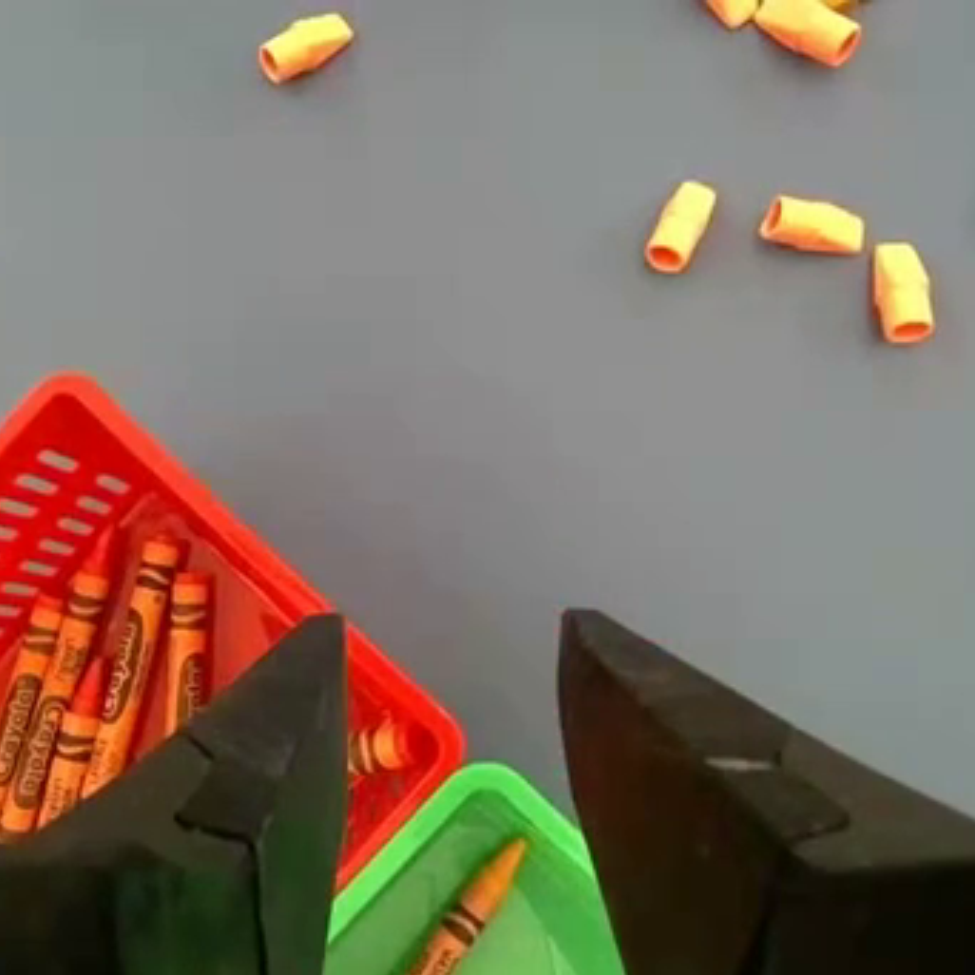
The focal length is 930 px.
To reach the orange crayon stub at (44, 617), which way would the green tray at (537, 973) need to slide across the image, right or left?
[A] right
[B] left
B
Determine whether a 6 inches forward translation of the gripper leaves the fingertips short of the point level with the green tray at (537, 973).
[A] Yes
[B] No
B
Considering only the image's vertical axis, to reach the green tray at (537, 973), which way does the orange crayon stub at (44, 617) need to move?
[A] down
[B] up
A
